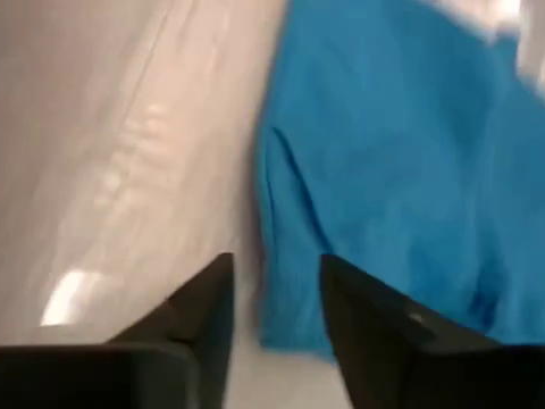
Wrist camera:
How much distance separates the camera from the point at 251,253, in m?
0.205m
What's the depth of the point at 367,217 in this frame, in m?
0.223m
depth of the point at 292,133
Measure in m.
0.228m
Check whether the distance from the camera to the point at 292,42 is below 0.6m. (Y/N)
Y
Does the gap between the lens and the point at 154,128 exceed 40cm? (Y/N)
N
